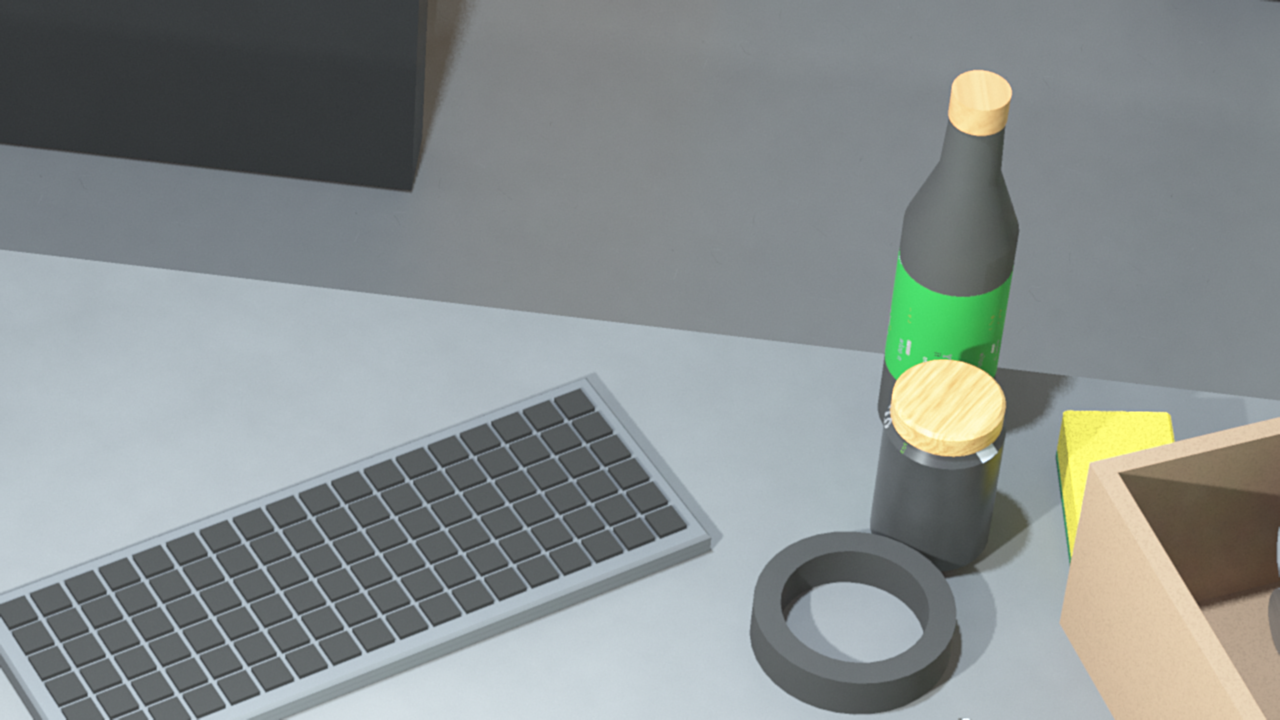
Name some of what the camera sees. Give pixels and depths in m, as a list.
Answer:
- bottle (956, 244): 2.444 m
- jar (940, 462): 2.422 m

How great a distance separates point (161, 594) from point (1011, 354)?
3.888 feet

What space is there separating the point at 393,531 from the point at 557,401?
129 mm

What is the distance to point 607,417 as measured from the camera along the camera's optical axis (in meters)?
2.529

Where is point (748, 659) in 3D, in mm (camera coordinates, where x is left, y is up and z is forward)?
(-55, -152, 2434)

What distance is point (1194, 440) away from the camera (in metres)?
2.395

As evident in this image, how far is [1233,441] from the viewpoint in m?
2.396

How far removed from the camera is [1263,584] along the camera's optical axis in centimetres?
248.8

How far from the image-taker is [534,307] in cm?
348.2

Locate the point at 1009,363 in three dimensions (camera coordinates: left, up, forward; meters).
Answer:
(-0.268, -0.003, 3.472)

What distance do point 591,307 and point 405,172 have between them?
180 millimetres

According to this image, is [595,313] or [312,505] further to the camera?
[595,313]

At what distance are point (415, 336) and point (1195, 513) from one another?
44.2 centimetres

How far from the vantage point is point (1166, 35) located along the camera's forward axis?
12.270 feet

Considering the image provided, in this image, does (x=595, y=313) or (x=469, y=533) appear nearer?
(x=469, y=533)

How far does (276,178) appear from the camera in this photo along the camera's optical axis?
3562mm

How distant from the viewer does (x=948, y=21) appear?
147.06 inches
